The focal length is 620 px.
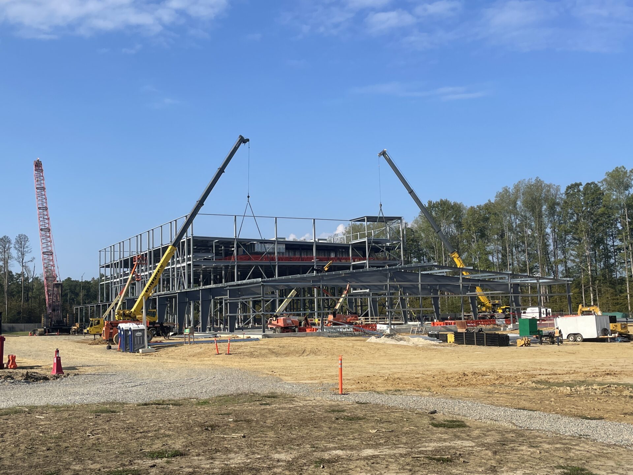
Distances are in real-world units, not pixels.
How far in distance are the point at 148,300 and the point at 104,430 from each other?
4958 centimetres

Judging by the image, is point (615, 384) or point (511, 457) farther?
point (615, 384)

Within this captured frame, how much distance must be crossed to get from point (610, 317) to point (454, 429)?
4001 centimetres

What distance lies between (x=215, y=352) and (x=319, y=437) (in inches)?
1019

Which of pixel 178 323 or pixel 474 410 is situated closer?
pixel 474 410

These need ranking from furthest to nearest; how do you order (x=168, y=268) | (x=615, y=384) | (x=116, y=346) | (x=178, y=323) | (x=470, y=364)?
(x=168, y=268)
(x=178, y=323)
(x=116, y=346)
(x=470, y=364)
(x=615, y=384)

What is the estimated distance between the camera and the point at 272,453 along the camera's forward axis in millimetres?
10219

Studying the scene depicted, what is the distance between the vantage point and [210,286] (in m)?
55.3

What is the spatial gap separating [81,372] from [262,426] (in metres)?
16.1

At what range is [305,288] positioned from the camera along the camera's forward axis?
73.5m

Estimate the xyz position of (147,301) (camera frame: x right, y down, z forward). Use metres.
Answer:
(-16.09, 6.10, 59.09)

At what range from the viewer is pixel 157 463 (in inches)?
376

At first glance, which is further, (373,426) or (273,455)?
(373,426)

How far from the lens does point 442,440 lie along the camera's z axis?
11094 mm

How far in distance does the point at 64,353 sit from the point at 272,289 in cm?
1768

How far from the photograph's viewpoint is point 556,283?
204ft

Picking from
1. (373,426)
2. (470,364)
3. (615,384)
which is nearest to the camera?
(373,426)

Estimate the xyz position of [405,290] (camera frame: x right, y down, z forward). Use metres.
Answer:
(9.04, 5.33, 62.94)

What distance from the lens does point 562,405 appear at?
15.6m

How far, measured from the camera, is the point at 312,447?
10.6 meters

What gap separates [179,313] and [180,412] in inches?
1886

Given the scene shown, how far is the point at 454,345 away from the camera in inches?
1649

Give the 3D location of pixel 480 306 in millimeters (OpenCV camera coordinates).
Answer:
(21049, 8804, 79500)
